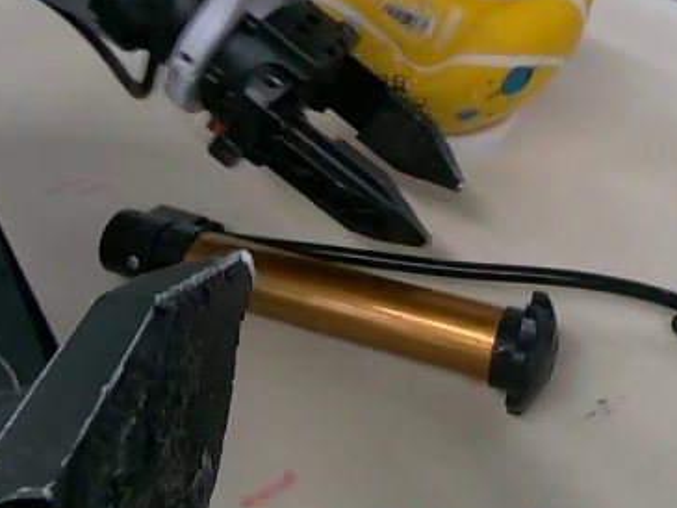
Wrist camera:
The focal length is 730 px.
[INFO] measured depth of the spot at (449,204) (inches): 14
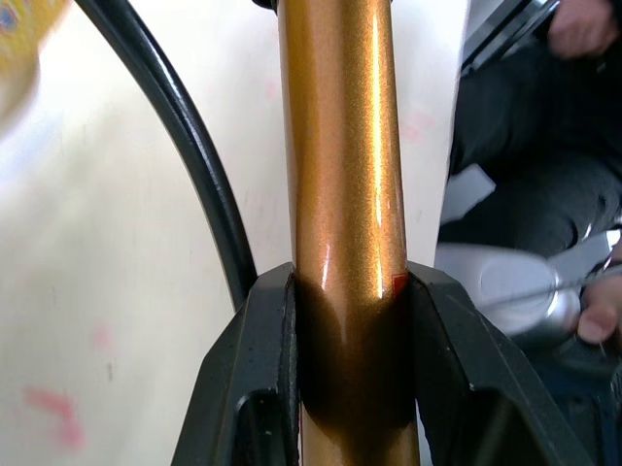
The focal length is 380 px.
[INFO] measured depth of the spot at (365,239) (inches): 3
